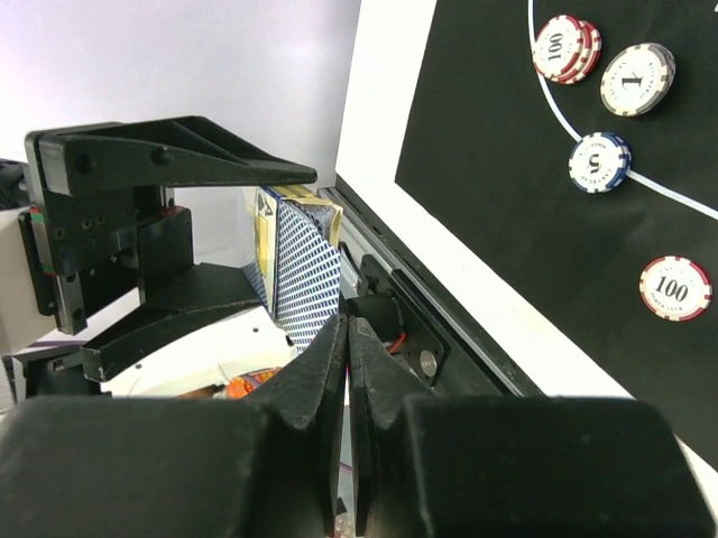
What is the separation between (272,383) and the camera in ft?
0.28

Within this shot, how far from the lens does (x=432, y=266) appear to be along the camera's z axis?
1.629ft

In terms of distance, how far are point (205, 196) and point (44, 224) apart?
524mm

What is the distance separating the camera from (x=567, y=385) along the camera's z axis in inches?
13.82

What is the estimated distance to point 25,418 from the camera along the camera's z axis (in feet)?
0.11

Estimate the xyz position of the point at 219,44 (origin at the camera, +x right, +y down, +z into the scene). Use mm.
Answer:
(-181, -295, 578)

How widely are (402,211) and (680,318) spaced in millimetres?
325

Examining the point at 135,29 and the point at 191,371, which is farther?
the point at 135,29

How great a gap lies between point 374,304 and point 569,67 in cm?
32.4

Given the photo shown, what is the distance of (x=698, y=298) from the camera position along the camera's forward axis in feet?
0.84

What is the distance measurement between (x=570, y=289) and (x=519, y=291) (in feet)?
0.17

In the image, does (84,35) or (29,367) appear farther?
(84,35)

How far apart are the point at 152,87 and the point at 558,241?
52.8 centimetres

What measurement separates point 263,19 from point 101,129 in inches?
18.85

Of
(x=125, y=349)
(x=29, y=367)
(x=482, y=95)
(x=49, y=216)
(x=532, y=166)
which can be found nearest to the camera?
(x=49, y=216)

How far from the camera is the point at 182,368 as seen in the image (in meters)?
0.44

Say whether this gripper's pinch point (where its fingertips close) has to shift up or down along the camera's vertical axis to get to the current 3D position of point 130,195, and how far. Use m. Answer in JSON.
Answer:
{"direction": "up", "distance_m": 0.055}

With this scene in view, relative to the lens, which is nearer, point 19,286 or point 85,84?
point 19,286

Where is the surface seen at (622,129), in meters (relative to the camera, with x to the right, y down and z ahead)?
(0.175, -0.091, 0.288)

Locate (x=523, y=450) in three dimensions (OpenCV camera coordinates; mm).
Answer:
(12, 13, 31)

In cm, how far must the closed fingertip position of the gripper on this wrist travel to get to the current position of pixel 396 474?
9.8

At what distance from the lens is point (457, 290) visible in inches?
18.25

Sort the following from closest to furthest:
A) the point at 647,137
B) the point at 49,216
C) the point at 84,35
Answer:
the point at 49,216 < the point at 647,137 < the point at 84,35

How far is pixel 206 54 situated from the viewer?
22.79 inches

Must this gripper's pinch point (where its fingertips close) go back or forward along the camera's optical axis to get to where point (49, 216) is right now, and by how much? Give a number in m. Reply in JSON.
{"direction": "forward", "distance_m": 0.030}

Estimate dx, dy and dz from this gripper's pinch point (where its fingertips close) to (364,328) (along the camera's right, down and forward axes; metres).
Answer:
(0.005, -0.001, -0.022)

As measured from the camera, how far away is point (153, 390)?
438mm
